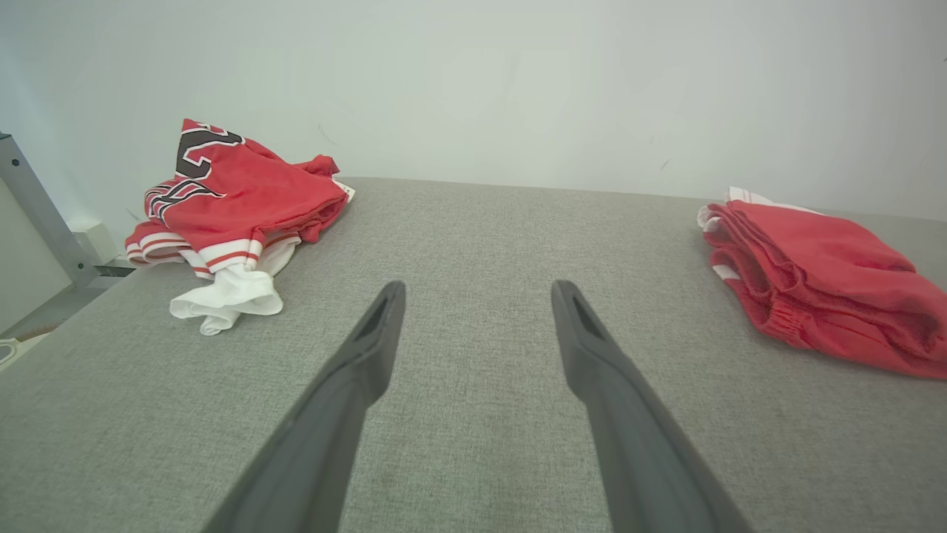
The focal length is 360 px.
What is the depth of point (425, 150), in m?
0.62
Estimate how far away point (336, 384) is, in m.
0.07
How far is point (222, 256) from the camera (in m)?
0.25
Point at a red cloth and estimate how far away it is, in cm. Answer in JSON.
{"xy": [837, 297], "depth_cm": 20.8}
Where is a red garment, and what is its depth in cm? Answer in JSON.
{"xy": [238, 198], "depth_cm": 29.9}
